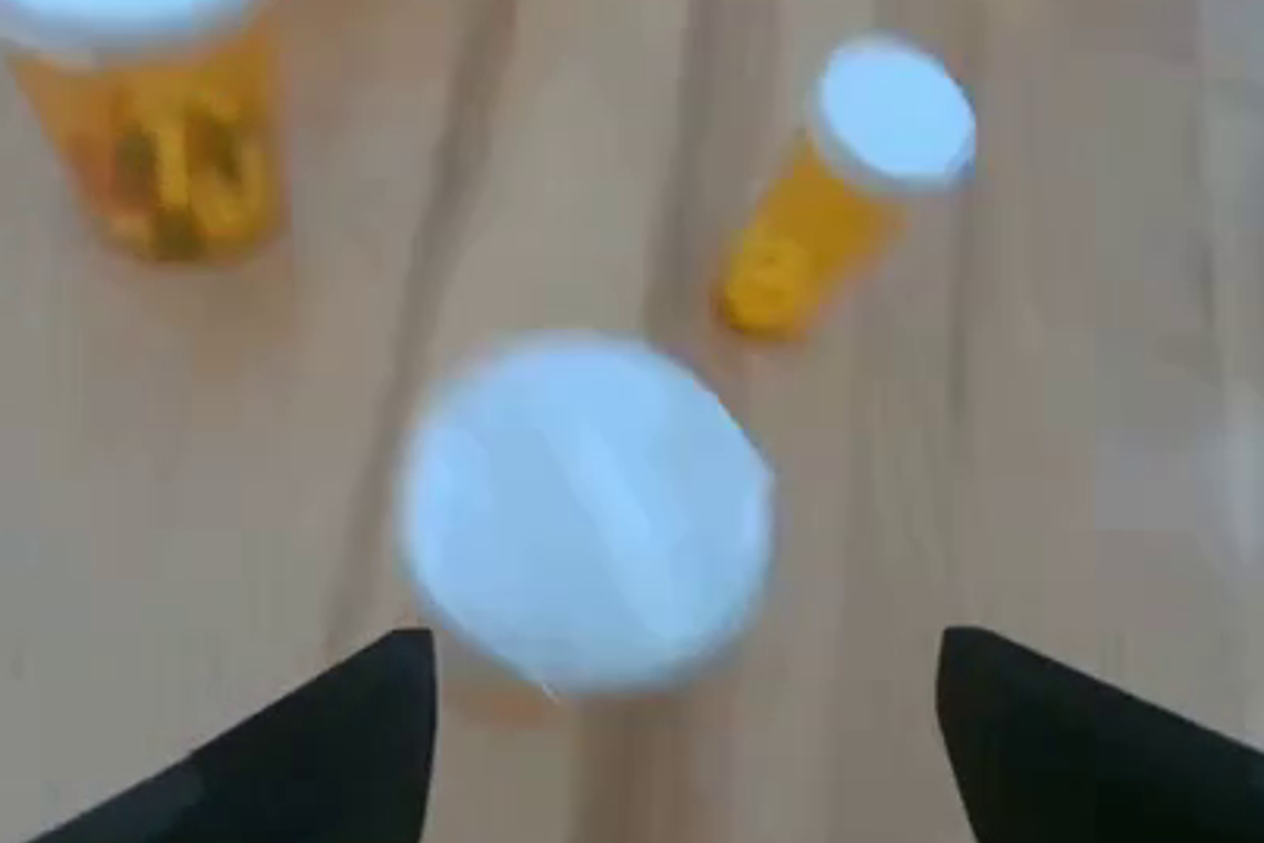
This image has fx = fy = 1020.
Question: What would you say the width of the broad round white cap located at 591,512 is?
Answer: Approx. 1.8 inches

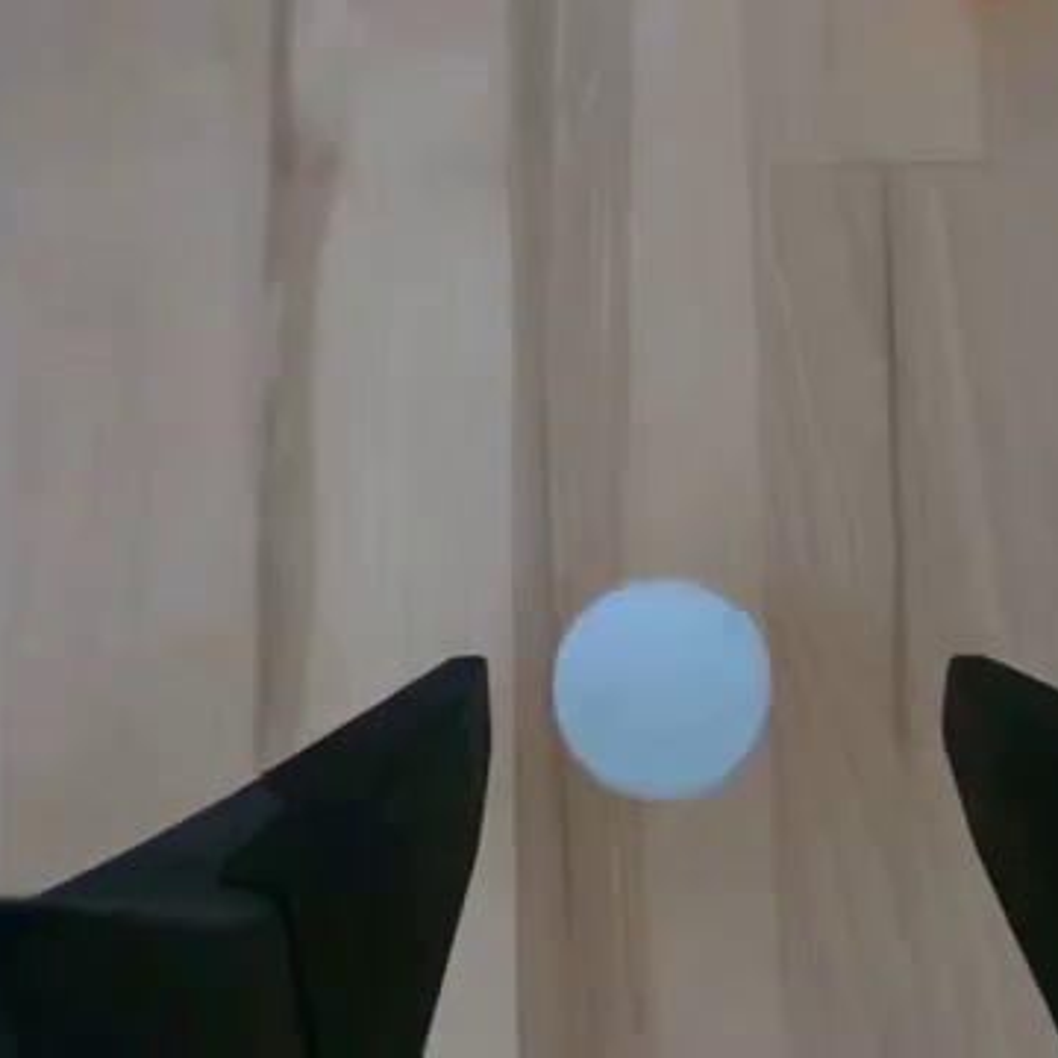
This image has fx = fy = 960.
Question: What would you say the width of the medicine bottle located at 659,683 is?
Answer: Approx. 1.0 inches

